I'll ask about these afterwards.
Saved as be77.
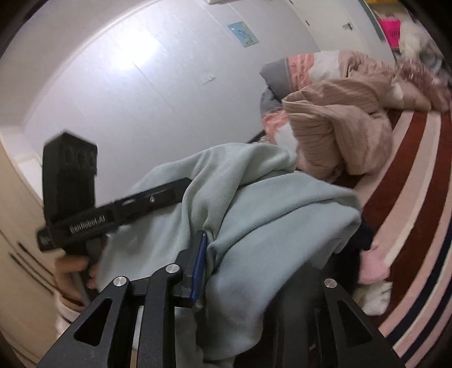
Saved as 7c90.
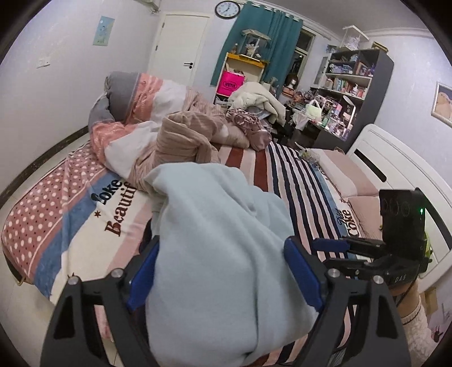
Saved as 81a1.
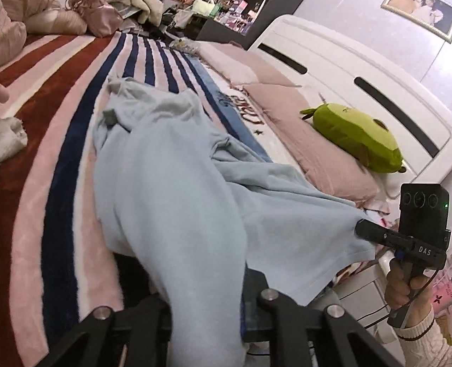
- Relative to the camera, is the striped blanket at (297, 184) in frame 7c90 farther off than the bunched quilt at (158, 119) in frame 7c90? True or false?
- true
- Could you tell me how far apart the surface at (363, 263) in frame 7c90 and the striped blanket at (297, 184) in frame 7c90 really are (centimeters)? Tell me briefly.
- About 89.1 centimeters, straight-line.
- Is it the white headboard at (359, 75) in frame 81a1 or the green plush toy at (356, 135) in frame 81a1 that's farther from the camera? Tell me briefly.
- The white headboard is further away.
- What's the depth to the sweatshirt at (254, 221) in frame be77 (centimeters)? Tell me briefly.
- 10.2 centimeters from the camera.
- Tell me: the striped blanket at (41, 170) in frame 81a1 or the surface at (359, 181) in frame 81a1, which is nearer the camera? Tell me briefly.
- The closer one is the striped blanket at (41, 170) in frame 81a1.
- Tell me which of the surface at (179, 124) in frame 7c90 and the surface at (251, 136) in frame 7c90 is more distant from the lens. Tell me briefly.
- That would be the surface at (251, 136) in frame 7c90.
